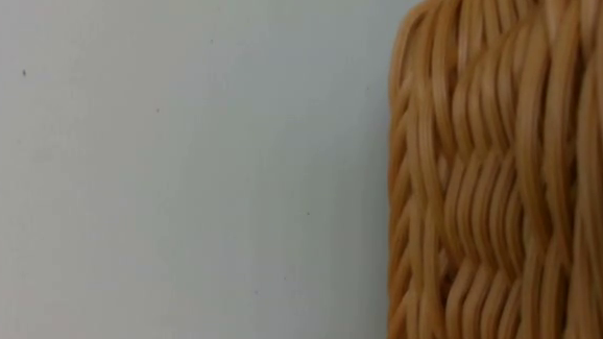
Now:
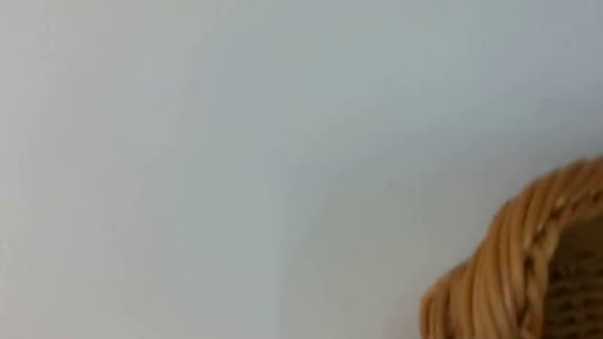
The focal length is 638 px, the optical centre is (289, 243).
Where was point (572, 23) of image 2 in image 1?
out of view
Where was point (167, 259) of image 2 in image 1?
out of view
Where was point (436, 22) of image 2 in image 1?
out of view
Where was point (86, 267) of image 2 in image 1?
out of view
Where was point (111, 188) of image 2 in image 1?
out of view
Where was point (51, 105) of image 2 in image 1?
out of view
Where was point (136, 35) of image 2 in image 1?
out of view
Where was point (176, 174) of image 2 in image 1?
out of view
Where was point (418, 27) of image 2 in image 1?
out of view
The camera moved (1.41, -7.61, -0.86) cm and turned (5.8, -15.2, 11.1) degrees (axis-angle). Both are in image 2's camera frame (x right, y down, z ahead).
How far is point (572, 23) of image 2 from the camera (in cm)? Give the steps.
Match in image 1: out of view, so can't triangulate
Depth ~ 26.8 cm
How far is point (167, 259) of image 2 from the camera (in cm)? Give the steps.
Match in image 1: out of view, so can't triangulate
Depth ~ 20.5 cm
